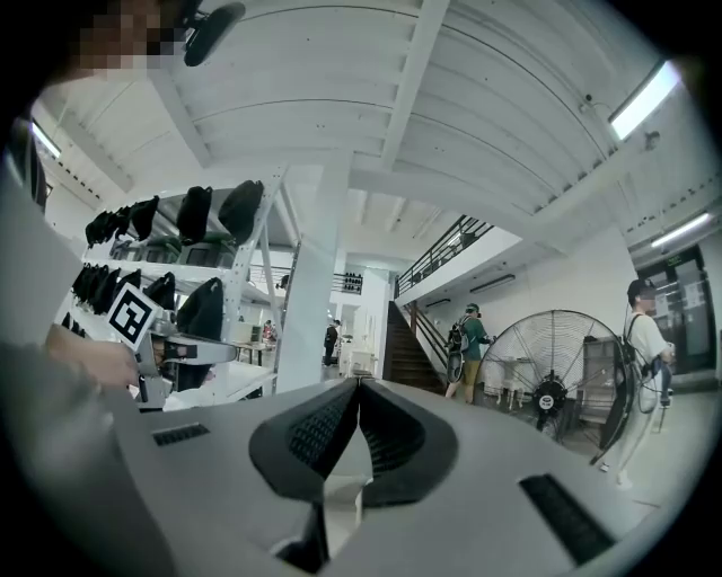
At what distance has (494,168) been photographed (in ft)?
3.901

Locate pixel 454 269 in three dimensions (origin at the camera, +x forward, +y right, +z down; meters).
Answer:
(3.375, 1.961, -0.442)

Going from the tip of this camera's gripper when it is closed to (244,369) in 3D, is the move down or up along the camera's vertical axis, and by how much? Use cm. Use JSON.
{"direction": "down", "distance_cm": 42.7}

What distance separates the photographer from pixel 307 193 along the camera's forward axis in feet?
18.574

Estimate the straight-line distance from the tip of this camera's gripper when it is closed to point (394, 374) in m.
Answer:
3.602

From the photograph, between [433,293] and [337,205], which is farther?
[433,293]

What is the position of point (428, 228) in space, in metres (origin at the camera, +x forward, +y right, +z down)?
(7.543, 3.118, -2.986)

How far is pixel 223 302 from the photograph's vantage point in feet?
1.486

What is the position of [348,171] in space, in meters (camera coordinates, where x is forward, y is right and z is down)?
(1.206, -0.122, -0.964)

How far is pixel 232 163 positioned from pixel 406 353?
15.157 ft

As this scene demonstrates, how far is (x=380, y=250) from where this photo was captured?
7888 mm

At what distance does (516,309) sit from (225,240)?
4528 millimetres

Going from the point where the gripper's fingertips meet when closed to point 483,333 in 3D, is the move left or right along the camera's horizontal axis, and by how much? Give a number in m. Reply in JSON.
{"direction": "right", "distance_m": 1.805}

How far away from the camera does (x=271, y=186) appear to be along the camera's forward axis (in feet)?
1.886

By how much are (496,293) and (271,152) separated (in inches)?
192.13

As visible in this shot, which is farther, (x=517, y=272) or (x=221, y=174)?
(x=517, y=272)

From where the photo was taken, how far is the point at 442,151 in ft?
3.895

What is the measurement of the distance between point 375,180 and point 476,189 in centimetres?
109.5

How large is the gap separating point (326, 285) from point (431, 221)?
7375 millimetres

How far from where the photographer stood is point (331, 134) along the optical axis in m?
1.169

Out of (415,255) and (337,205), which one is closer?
(337,205)

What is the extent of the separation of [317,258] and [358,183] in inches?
36.38

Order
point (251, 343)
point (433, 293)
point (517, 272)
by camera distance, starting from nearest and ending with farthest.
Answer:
point (251, 343), point (517, 272), point (433, 293)

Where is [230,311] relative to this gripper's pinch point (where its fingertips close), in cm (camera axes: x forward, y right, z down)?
(34.6, -41.0, 1.4)

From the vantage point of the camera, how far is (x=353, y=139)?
47.69 inches

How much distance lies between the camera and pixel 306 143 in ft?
4.017

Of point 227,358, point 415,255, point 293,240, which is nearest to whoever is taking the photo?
point 227,358
